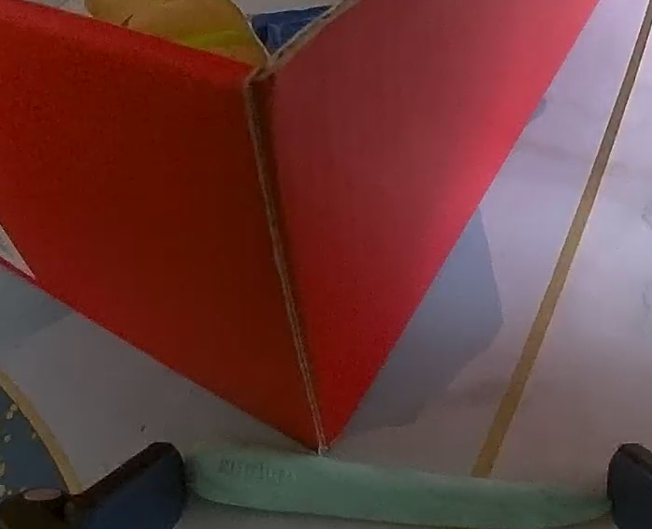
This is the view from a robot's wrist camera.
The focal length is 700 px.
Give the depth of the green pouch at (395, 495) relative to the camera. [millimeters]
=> The green pouch at (395, 495) is at a depth of 147 mm.
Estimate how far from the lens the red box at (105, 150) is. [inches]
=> Measured from the camera, the red box at (105, 150) is 4.0 in away.
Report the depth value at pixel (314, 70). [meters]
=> From the viewpoint of this photo, pixel (314, 70) is 0.080 m away.
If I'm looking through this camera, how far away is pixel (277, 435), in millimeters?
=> The camera is separated from pixel (277, 435) by 164 mm.
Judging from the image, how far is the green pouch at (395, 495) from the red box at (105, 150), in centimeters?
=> The distance from the green pouch at (395, 495) to the red box at (105, 150) is 9.5 cm.
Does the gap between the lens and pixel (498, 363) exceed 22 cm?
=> no
